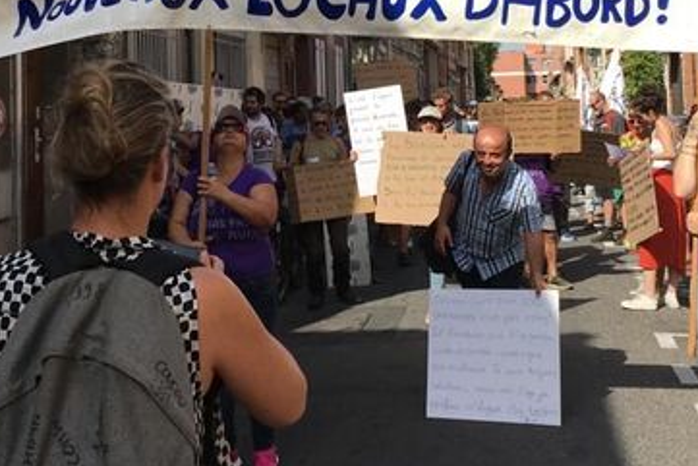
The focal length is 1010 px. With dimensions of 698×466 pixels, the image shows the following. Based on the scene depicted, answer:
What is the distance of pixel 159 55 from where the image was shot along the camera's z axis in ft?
40.7

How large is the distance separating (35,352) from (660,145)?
27.2 ft

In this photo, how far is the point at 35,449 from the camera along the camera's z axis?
1.58 m

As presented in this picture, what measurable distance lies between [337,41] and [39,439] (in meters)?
25.7

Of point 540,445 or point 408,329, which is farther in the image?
point 408,329

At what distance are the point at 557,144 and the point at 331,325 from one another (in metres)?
2.80

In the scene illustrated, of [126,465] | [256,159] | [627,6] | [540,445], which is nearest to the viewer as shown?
[126,465]

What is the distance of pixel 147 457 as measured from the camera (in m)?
1.58

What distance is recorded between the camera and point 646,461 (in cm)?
523

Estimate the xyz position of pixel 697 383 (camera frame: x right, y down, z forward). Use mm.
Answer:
(2242, 968, 6654)

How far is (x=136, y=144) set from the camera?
1805 mm

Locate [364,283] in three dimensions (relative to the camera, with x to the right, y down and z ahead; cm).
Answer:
(16, 53, 1071)

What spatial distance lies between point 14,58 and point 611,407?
582 cm

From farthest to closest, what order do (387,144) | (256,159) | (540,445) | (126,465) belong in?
(256,159), (387,144), (540,445), (126,465)

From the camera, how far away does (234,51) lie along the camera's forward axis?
15841 millimetres

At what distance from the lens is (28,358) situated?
5.28 ft

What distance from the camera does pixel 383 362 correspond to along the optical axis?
291 inches

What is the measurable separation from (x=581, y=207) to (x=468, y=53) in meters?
58.3

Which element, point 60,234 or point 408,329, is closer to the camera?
point 60,234

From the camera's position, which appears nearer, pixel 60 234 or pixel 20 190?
pixel 60 234

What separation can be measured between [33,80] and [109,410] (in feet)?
28.3

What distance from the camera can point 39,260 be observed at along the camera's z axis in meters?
1.79

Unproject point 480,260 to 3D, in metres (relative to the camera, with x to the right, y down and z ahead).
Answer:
(0.73, 0.15, 5.70)
